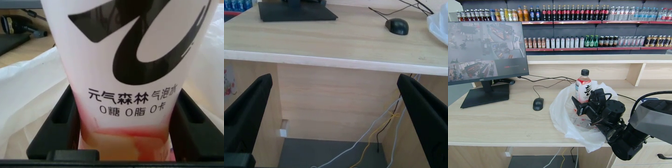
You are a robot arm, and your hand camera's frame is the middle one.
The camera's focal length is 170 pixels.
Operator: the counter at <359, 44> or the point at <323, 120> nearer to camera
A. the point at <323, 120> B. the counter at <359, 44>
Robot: B.
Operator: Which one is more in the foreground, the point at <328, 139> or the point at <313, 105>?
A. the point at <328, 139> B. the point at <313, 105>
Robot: B.
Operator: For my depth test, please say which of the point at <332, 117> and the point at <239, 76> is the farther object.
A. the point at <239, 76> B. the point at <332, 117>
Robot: B.
